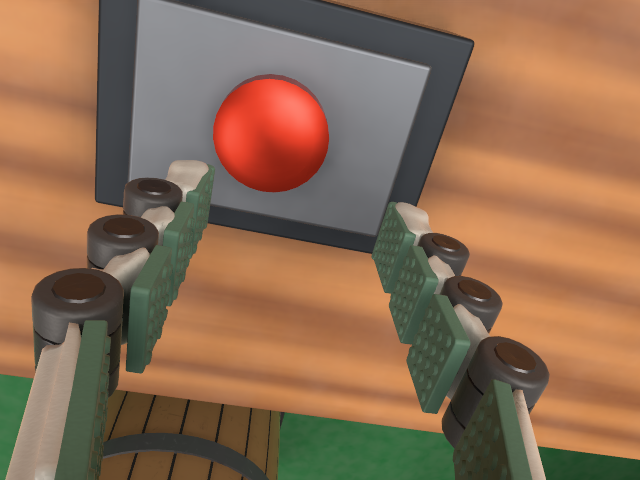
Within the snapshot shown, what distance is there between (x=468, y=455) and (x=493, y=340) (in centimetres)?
2.4

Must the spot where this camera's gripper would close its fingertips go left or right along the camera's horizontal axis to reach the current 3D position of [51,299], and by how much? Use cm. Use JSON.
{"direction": "left", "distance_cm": 3.9}

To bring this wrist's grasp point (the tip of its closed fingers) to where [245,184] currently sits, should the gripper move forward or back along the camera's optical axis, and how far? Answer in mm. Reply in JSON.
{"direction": "forward", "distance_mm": 43}

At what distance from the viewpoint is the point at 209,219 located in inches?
8.56

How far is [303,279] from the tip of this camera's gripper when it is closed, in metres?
0.13

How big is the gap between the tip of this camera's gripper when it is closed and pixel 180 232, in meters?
0.04

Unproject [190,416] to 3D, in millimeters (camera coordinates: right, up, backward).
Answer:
(-217, -296, -816)

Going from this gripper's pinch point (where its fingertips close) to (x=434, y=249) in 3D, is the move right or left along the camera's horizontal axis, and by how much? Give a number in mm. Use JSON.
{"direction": "right", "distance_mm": 39}

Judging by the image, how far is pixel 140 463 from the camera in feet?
2.40

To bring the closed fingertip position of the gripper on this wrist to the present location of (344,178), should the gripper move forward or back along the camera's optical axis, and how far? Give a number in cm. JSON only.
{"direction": "forward", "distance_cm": 5.5}

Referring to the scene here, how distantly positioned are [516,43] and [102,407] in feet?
0.73

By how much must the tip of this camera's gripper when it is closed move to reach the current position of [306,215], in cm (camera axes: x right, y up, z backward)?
(0.1, 1.0, -6.2)

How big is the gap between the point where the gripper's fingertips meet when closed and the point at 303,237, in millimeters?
74

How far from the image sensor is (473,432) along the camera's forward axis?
0.310 feet

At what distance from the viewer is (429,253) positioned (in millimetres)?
138

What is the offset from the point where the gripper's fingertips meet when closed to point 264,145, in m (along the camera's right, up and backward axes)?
(-0.014, 0.035, -0.032)

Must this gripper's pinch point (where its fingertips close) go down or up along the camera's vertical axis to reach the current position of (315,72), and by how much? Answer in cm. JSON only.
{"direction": "up", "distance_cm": 6.3}

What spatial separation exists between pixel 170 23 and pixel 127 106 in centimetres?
3.8

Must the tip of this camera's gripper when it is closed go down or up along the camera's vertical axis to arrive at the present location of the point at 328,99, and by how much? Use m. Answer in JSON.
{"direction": "up", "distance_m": 0.054}

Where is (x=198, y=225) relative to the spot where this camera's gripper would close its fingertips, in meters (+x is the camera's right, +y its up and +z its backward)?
(-0.029, 0.004, 0.008)
